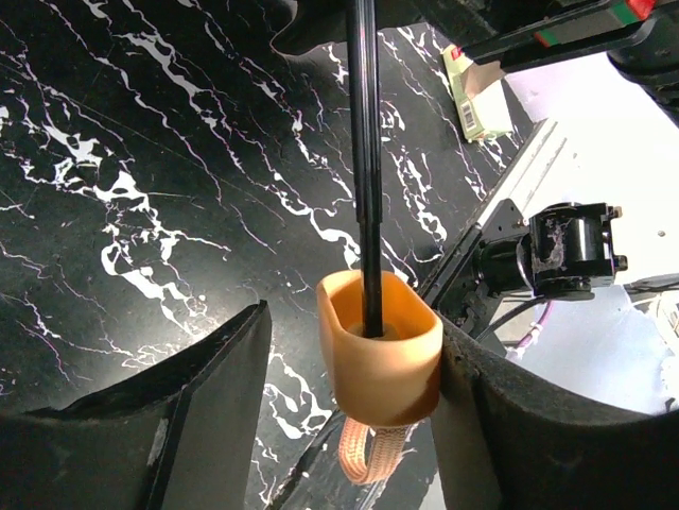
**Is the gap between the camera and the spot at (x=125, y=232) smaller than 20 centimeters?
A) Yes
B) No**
B)

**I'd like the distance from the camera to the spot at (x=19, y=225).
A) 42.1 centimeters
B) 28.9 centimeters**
B)

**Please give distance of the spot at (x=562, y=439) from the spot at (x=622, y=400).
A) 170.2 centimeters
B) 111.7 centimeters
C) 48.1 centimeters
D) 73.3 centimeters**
D)

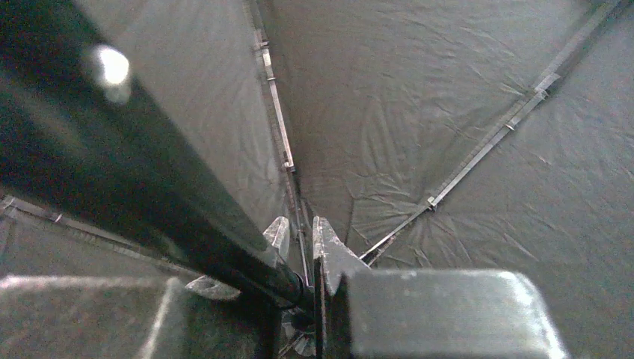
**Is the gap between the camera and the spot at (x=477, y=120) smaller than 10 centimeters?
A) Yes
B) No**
B)

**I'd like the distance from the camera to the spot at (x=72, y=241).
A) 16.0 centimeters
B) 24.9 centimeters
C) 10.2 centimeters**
B)

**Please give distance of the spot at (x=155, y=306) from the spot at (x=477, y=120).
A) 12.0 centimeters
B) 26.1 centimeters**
B)

